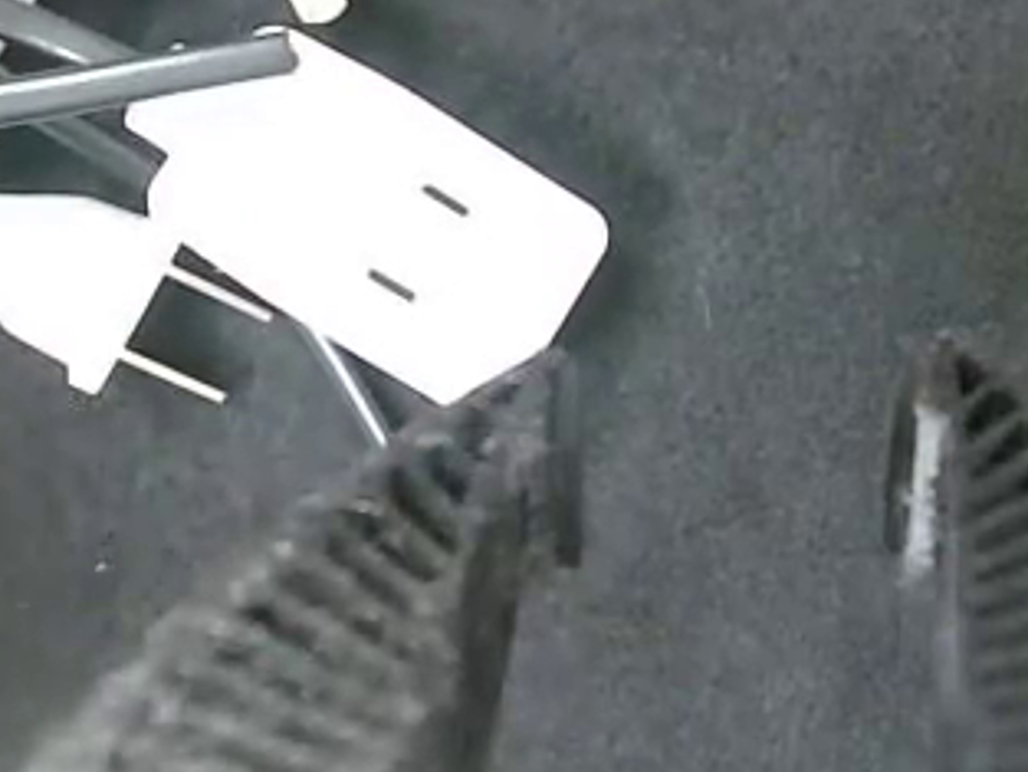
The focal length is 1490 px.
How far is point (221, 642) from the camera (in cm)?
9.6
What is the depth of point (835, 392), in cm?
19.8
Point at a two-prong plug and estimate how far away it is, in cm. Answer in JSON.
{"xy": [14, 261], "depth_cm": 18.0}
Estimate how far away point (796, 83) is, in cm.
19.6
